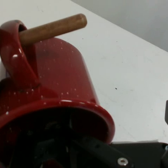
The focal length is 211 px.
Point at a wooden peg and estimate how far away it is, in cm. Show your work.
Location: (52, 29)
Edge pixels: (20, 39), (86, 19)
Size in the image = √((86 − 20)² + (39 − 19)²) = 69 px
Physical size ≈ 4.5 cm
Depth = focal length × physical size ÷ size in the image = 211 × 4.5 ÷ 69 = 13.8 cm
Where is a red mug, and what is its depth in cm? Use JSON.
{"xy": [57, 90], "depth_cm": 14.1}
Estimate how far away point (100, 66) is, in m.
0.388
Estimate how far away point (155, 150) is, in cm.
10.8
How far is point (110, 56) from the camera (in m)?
0.417
